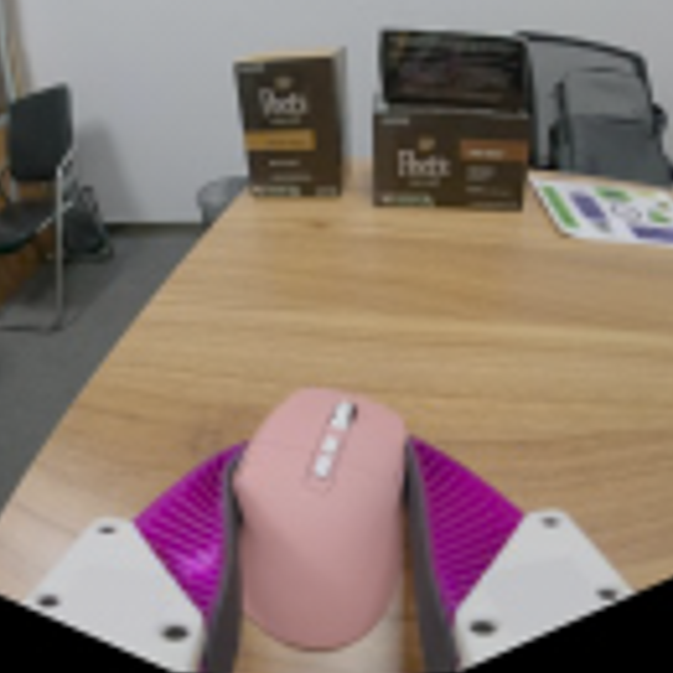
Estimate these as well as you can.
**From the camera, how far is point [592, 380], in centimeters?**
24.4 cm.

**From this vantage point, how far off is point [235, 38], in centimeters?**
138.7 cm.

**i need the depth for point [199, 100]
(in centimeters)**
156.8 cm.

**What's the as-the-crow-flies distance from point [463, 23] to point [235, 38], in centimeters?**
84.0 cm.

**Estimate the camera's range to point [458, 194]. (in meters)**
0.405 m.

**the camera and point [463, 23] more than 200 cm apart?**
Nope.

